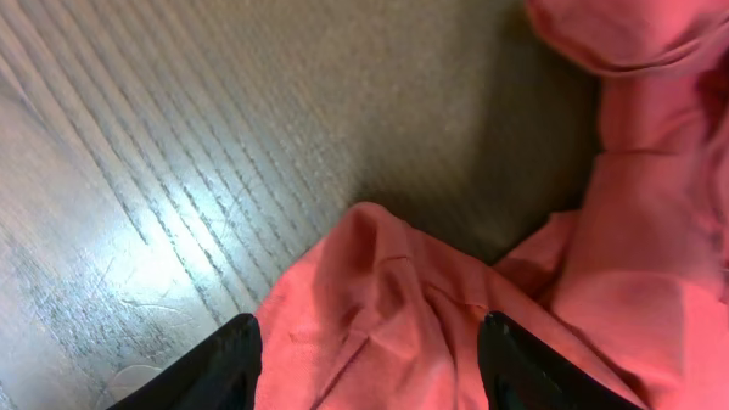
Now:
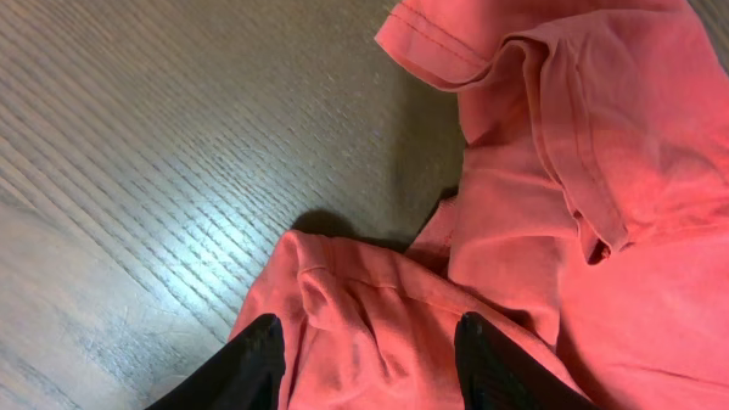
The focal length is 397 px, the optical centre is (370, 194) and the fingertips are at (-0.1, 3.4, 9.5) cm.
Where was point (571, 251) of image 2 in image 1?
[715, 311]
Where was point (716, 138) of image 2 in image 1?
out of view
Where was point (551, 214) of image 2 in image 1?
[703, 259]
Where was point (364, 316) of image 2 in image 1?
[448, 339]
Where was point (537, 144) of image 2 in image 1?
[706, 165]
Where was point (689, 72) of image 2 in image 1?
out of view
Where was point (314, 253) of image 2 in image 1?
[398, 241]
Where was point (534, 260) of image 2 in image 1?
[669, 314]
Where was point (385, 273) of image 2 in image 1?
[474, 287]
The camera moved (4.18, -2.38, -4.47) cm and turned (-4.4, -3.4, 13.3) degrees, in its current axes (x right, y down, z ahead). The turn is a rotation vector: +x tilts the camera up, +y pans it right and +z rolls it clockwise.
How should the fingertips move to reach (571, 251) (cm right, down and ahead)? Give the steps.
Same point in image 1: (715, 311)
Lens distortion: small
Without the rotation = (715, 311) rotated by (4.4, 3.4, -13.3) degrees = (769, 196)
Shift in x = 769 - 571 = 198 px
Pixels from centre = 769 - 370 = 399 px
Depth = (focal length * move right - pixels from centre * move ahead) / shift = (397 * 4.18 - 399 * (-4.47)) / 198 = (1659.46 - (-1783.53)) / 198 = 3442.99 / 198 = 17.4 cm
Right of the camera = (x - centre x) * depth / focal length = (571 - 370) * 17.4 / 397 = 8.8 cm
Down from the camera = (y - centre y) * depth / focal length = (251 - 194) * 17.4 / 397 = 2.5 cm
Offset = (right, down, depth) - fingertips = (8.8, 2.5, 17.4) - (-0.1, 3.4, 9.5) = (8.9, -0.9, 7.9) cm
Would the fingertips close on that exact spot? no
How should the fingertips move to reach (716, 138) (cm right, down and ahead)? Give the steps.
Same point in image 1: out of view, so can't triangulate
Depth: about 18.0 cm
Right of the camera: about 15.9 cm
Down from the camera: about -2.6 cm
Offset = (right, down, depth) - fingertips = (15.9, -2.6, 18.0) - (-0.1, 3.4, 9.5) = (16.0, -6.0, 8.5) cm
Would the fingertips close on that exact spot? no
